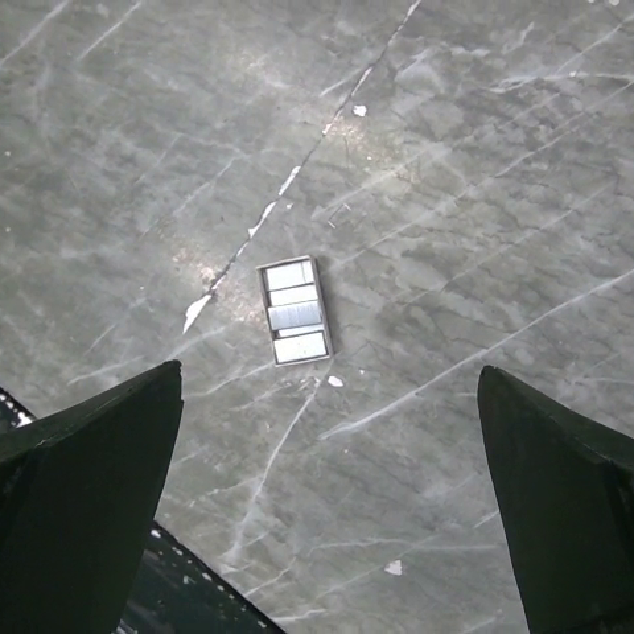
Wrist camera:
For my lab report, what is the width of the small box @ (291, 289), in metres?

I'd put it at 0.03m.

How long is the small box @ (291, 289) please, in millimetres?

Approximately 53mm.

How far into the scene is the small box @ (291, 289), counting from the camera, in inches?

Its depth is about 11in.

